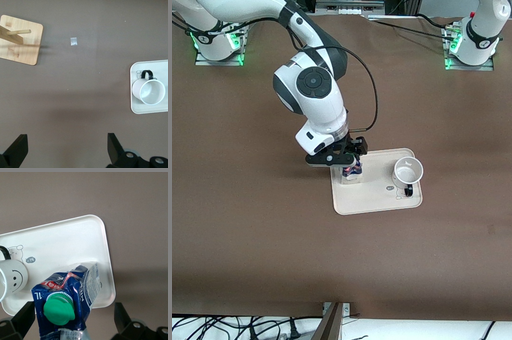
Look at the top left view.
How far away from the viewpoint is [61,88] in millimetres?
552

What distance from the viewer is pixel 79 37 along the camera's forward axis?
1.742 feet

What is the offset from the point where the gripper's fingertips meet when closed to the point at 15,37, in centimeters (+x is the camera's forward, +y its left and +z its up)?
(27.5, 21.0, 21.9)

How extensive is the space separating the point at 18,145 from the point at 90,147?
1.750 feet

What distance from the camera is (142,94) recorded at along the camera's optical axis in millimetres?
581

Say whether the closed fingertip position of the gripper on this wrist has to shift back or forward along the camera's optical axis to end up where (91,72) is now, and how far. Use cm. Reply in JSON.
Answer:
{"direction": "forward", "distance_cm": 39.1}

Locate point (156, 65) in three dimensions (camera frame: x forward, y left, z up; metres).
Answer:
(0.570, -0.296, 0.077)

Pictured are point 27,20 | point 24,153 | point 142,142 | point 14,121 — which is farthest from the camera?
point 142,142

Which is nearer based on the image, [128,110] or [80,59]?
[80,59]

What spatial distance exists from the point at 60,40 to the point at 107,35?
0.187 metres

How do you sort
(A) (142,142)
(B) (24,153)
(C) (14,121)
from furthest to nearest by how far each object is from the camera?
(A) (142,142) → (C) (14,121) → (B) (24,153)

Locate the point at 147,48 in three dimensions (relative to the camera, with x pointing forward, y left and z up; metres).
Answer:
(0.558, -0.257, 0.143)

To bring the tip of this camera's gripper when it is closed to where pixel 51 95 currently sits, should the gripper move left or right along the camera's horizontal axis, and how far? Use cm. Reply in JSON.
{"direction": "left", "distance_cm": 11.3}

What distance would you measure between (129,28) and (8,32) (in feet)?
1.423

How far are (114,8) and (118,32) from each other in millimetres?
88

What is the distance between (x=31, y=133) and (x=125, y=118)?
0.412 meters

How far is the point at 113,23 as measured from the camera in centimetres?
53.4

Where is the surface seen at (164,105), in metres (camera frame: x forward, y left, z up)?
(0.597, -0.347, -0.093)

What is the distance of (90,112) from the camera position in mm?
576

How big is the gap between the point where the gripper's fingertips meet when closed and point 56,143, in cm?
47.5

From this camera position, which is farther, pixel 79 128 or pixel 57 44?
pixel 79 128

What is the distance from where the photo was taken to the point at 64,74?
54.6cm

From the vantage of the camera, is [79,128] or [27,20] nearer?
[27,20]

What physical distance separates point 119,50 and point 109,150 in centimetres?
47.1

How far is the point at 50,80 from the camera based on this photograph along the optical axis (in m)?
0.545

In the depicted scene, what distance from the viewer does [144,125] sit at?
1.977 feet

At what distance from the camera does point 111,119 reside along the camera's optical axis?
587 mm
